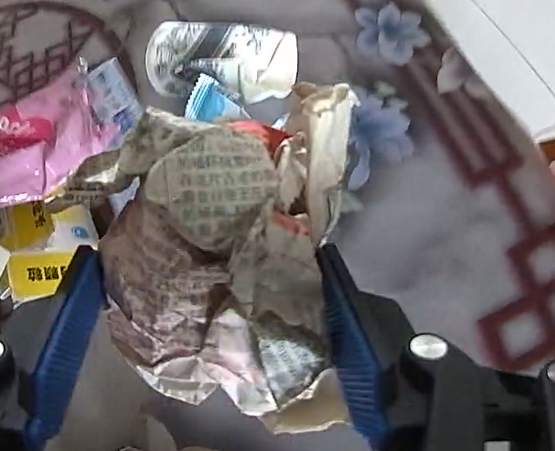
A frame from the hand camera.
estimated 3D distance, pixel (60, 228) to pixel (222, 438): 145 millimeters
nearer the camera, pixel (199, 393) or pixel (60, 228): pixel (199, 393)
depth of pixel (7, 424): 63 millimeters
which farther pixel (494, 49) or pixel (189, 57): pixel (494, 49)
viewer distance to pixel (222, 438): 232 millimeters
